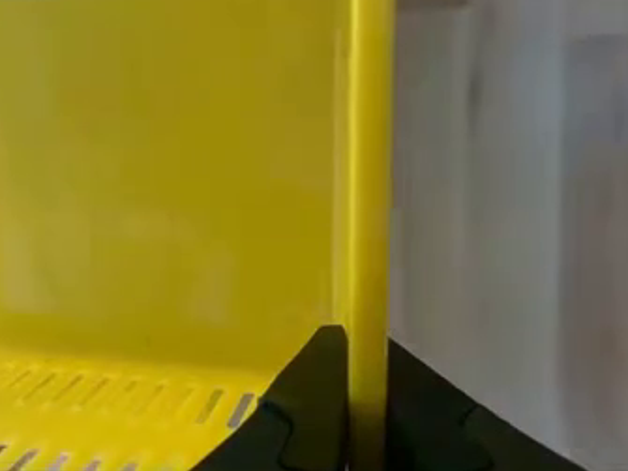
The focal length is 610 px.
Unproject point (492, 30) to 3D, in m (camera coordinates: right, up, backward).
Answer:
(0.089, 0.102, -0.307)

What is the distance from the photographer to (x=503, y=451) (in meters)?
0.063

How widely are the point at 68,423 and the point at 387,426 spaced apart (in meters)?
0.122

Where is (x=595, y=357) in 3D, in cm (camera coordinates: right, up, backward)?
(12.9, -5.6, -27.7)

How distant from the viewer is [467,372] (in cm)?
29.4

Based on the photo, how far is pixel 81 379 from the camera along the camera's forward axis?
0.189 meters

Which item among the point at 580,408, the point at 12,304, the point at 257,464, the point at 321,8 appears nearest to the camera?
the point at 257,464

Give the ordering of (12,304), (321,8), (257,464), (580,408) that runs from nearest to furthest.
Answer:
(257,464), (321,8), (12,304), (580,408)

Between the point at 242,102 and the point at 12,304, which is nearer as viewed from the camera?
the point at 242,102

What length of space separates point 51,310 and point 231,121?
0.287ft

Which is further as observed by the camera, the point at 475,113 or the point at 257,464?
the point at 475,113

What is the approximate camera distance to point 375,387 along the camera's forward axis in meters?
0.080

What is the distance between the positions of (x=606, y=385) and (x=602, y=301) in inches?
1.51

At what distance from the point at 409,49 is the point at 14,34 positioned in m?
0.196

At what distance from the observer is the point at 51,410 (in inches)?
6.83

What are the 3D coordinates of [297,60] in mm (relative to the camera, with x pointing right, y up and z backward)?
(-5, 50, -174)

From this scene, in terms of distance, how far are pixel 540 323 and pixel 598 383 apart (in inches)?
1.43

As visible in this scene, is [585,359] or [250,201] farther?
[585,359]

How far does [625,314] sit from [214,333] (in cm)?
19.3

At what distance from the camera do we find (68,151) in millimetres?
191

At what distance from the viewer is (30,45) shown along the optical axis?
0.188 m

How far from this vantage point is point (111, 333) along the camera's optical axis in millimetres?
194

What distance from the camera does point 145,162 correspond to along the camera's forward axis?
18.6 cm
